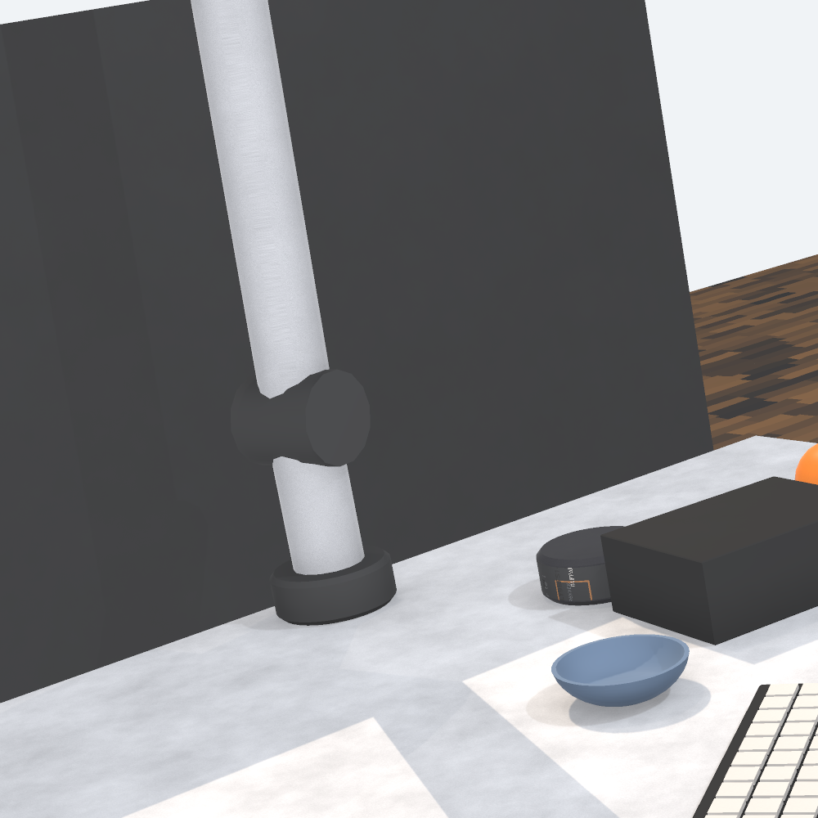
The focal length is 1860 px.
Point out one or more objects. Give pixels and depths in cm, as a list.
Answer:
- box [720,562]: 120.6 cm

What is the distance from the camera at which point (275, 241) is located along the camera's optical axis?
1.369 m

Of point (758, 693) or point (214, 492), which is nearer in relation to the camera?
point (758, 693)

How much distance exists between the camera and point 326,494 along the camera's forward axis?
1.405 metres

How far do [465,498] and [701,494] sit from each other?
21.6cm

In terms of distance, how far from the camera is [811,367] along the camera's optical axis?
17.360 feet

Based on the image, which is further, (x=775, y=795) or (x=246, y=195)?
(x=246, y=195)

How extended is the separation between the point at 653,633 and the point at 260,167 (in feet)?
1.439

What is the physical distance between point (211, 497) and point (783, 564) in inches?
19.95

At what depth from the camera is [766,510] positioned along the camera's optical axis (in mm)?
1287

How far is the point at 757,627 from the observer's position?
4.021 ft

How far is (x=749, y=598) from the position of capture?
1220 millimetres

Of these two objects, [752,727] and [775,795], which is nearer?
[775,795]

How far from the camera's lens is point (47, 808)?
114.4cm

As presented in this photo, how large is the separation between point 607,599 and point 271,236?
359 mm

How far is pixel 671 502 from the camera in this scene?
5.129 feet

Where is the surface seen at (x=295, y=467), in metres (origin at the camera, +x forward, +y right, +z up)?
(1.400, -0.085, -0.044)

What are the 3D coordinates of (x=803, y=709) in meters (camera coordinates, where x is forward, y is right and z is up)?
(1.038, 0.220, -0.167)
